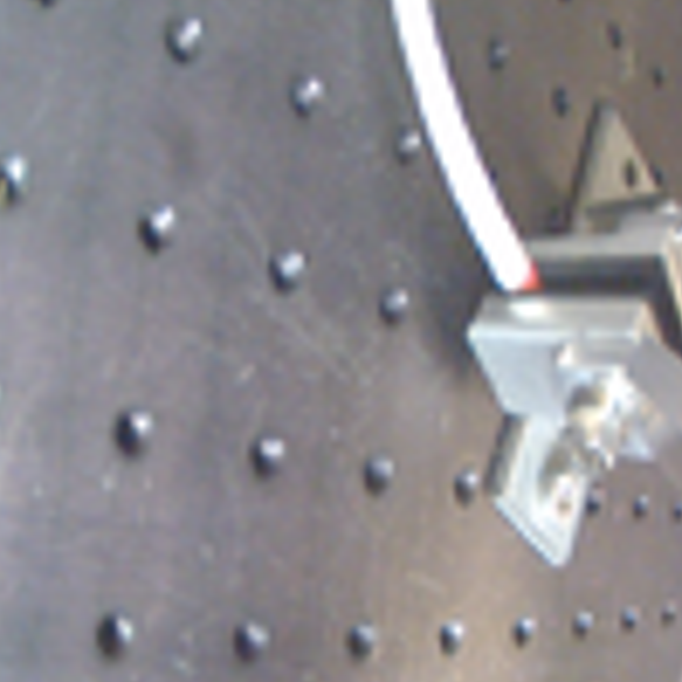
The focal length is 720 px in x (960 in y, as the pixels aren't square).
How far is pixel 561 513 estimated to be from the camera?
16.3 centimetres

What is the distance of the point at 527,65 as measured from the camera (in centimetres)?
16.5

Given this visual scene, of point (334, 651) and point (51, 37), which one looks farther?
point (334, 651)

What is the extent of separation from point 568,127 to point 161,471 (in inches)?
4.75

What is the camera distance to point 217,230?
0.12m

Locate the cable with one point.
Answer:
(451, 99)

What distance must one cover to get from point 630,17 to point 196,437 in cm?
16.0

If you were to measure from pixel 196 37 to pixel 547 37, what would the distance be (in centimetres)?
9.6

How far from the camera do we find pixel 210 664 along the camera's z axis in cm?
11.5

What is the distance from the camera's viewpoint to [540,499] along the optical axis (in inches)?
6.33

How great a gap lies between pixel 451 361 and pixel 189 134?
65mm

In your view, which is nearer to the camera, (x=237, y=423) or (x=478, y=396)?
(x=237, y=423)

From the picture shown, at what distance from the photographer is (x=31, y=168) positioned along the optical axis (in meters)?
0.10

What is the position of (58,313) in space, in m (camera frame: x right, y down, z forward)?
(-0.042, -0.003, 0.102)

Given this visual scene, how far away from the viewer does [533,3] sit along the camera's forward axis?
16.8cm

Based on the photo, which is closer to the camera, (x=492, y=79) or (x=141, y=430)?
(x=141, y=430)

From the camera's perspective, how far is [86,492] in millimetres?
104

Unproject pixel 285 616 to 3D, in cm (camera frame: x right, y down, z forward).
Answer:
(-1.0, 3.7, 12.5)
